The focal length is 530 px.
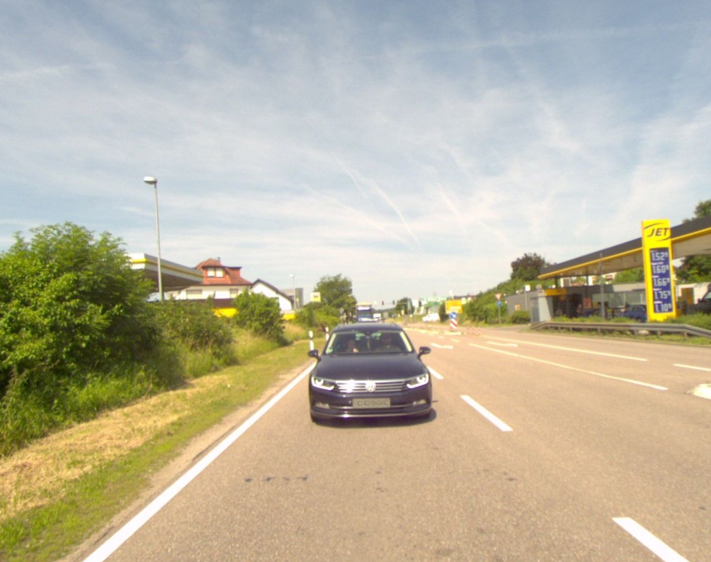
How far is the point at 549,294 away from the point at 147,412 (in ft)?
154

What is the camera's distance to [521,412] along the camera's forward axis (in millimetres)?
8565

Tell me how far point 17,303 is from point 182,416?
3.91m

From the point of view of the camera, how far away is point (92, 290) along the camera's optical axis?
11.6 meters

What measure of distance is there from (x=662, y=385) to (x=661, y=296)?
62.3ft

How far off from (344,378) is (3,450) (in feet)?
15.9

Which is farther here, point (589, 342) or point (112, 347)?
point (589, 342)

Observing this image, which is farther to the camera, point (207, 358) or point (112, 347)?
point (207, 358)

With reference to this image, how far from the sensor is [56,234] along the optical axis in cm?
1179

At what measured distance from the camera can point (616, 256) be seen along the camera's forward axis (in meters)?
36.6

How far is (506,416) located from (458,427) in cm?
113

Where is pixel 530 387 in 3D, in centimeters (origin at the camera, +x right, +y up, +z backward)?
(386, -237, -1132)

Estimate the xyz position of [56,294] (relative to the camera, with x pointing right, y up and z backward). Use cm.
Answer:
(-598, -32, -1081)

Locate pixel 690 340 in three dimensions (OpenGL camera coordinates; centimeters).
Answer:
(1388, -249, -2121)

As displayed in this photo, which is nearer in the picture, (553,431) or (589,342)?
(553,431)

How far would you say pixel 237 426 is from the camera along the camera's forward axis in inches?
337

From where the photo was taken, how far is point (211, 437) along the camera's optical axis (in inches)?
304

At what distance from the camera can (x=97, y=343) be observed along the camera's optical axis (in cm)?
1161

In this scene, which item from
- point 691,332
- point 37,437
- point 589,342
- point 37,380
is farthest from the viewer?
point 589,342

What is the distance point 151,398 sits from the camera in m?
12.4

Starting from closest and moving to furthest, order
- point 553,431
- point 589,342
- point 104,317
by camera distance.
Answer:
point 553,431, point 104,317, point 589,342

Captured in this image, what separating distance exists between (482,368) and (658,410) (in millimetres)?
7531

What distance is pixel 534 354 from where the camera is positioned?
20.0 metres
